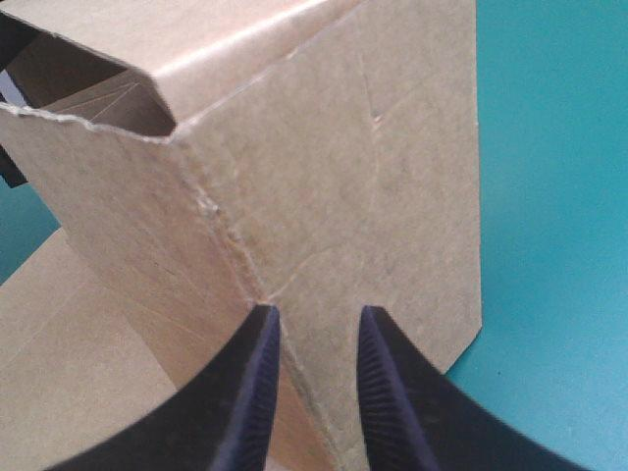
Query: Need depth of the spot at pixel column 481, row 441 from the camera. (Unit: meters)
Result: 0.067 meters
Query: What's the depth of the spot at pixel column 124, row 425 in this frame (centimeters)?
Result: 29.3 centimeters
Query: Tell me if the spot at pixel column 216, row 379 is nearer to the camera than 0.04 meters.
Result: no
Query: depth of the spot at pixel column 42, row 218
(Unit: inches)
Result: 18.7 inches
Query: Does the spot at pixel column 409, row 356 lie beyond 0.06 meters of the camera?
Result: yes
